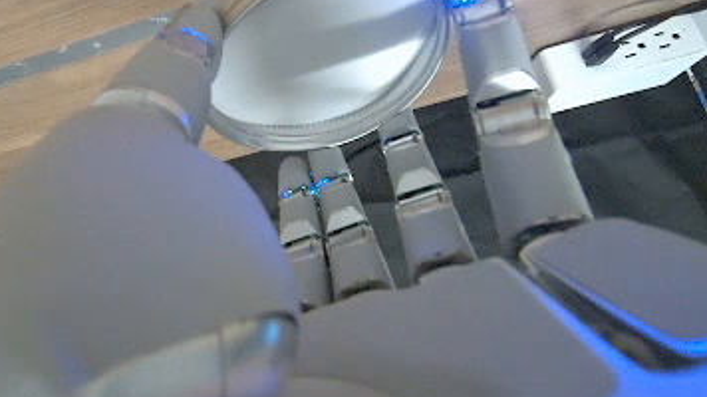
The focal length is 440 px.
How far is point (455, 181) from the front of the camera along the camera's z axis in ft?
2.114

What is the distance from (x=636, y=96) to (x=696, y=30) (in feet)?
0.554

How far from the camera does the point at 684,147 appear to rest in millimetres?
689

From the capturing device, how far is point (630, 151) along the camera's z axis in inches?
26.73

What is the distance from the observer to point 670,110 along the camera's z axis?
69.2 cm

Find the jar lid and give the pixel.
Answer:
(326, 40)

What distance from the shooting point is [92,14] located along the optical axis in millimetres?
257

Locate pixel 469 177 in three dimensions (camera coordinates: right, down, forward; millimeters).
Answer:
(146, -27, 646)

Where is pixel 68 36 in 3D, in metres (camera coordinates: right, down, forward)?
(-0.198, -0.104, 0.267)

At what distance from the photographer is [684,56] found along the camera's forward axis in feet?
1.755

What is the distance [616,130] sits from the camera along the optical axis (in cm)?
68.0

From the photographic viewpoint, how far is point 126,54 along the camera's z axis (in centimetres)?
30.6
